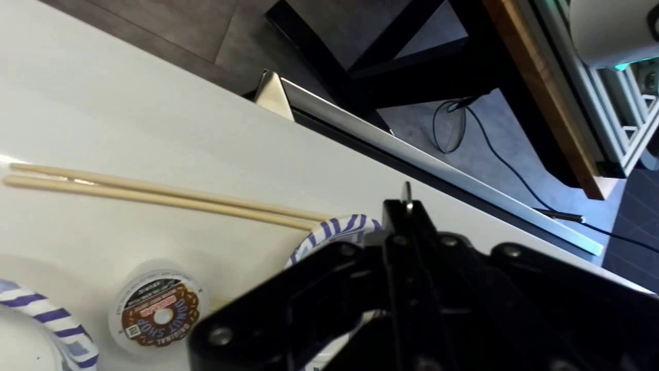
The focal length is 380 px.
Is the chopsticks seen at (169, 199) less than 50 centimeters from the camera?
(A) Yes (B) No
(A) Yes

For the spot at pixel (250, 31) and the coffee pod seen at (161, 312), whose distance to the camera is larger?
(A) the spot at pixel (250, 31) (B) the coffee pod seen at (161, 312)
(A) the spot at pixel (250, 31)

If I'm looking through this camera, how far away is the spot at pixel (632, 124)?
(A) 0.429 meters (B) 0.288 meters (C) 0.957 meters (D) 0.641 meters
(D) 0.641 meters

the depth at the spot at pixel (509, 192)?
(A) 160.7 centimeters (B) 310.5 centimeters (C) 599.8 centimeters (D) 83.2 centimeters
(A) 160.7 centimeters

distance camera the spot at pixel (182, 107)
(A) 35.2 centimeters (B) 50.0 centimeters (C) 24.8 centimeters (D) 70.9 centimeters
(C) 24.8 centimeters

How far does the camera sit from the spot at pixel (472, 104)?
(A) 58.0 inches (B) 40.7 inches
(A) 58.0 inches

